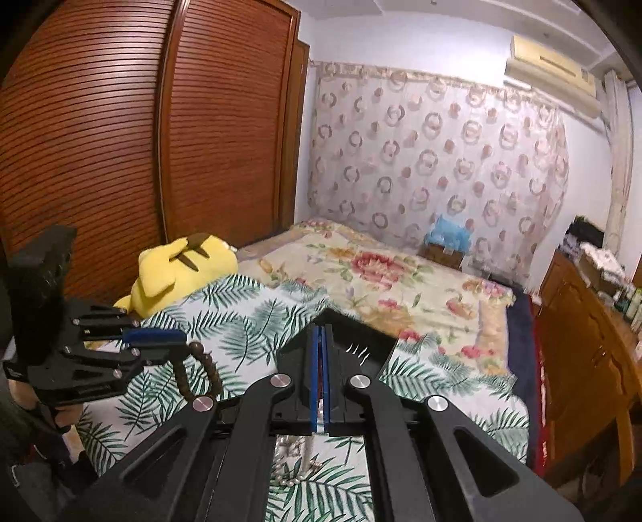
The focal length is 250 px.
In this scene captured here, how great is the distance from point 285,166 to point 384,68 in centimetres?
134.0

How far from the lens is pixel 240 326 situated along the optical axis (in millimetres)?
421

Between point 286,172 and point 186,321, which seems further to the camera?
point 286,172

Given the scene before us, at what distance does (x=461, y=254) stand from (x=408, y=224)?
0.54 metres

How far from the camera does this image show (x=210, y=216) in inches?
40.83

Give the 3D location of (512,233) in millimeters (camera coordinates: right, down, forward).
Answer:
(1542, -304, 1518)

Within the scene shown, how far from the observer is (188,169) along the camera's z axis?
2.757 feet

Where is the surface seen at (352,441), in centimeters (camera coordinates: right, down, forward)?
(4.1, 21.4, 25.6)

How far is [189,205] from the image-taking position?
3.002 ft

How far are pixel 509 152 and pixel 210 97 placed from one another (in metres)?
1.99

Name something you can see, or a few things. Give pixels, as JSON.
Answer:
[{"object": "bracelet", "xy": [202, 371]}]

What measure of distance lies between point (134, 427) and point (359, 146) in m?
2.24

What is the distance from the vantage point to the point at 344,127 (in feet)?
6.33

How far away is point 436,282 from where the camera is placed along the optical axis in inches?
45.37

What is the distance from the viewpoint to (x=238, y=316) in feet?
1.45

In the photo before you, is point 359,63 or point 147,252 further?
point 359,63

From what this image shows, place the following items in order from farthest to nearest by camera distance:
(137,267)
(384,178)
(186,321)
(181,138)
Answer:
(384,178) → (137,267) → (181,138) → (186,321)

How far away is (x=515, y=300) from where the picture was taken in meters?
1.03
